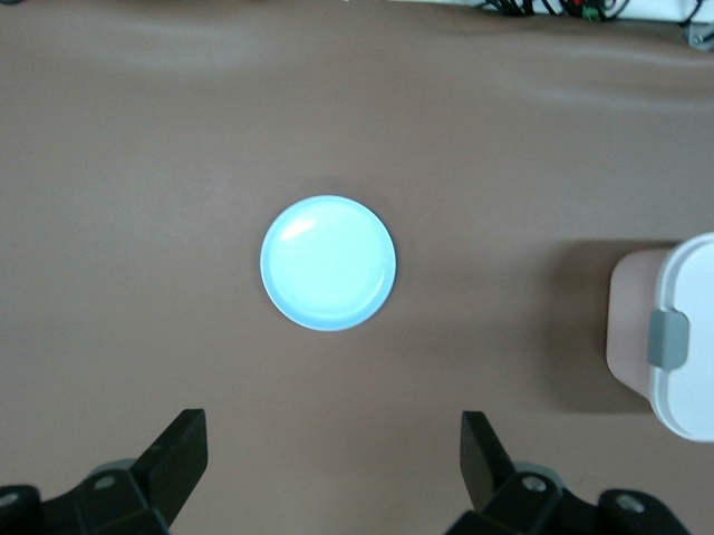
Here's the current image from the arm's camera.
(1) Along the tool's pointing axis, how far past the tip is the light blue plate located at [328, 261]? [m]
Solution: approx. 0.446 m
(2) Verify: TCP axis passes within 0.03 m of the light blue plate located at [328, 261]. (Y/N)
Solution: N
